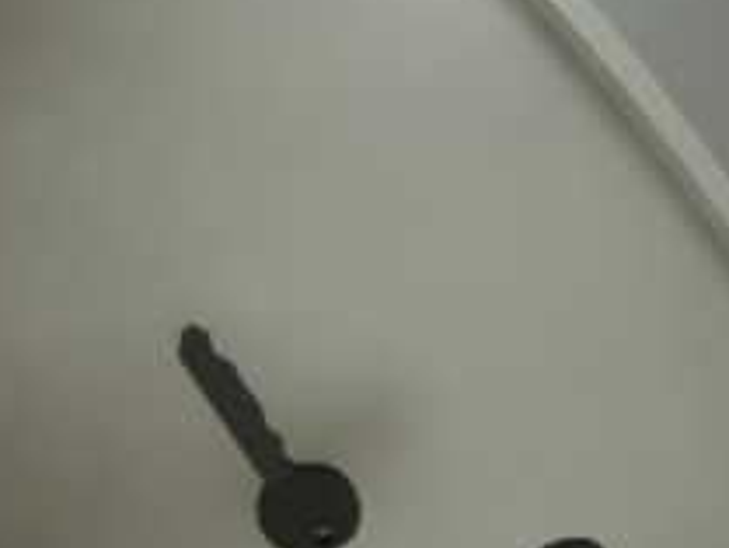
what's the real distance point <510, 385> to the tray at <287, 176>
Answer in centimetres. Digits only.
5.7
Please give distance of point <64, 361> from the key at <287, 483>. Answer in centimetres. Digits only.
4.7
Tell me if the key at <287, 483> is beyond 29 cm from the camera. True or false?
False.
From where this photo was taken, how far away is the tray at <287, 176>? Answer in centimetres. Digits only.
14.9
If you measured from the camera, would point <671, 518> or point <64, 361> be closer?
point <64, 361>
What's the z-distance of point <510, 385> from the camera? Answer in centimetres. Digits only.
16.7
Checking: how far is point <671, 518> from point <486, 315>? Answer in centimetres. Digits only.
6.5
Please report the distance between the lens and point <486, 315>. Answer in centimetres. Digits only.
16.1
